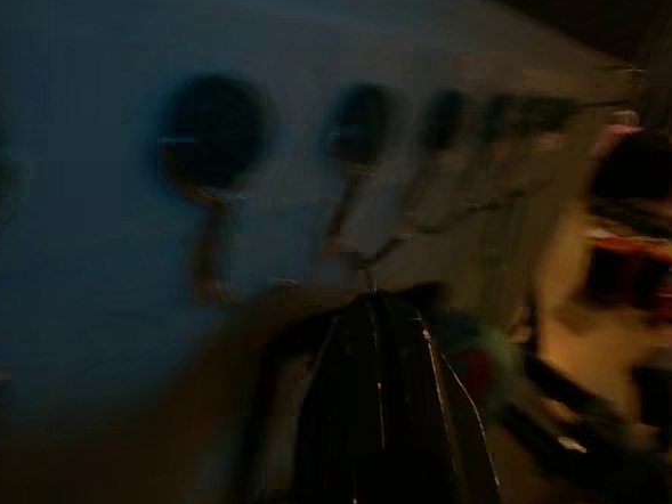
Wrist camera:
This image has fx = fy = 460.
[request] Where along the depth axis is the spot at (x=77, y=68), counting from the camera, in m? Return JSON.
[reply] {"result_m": 0.07}
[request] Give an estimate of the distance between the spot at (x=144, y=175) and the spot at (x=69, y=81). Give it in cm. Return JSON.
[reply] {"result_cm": 2}
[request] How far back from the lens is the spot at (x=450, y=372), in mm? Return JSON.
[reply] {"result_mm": 83}
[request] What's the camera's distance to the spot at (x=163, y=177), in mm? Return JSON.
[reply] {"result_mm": 79}
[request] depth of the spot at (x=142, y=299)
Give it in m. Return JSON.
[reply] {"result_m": 0.09}
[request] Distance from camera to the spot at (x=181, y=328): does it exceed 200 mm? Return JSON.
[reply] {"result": false}
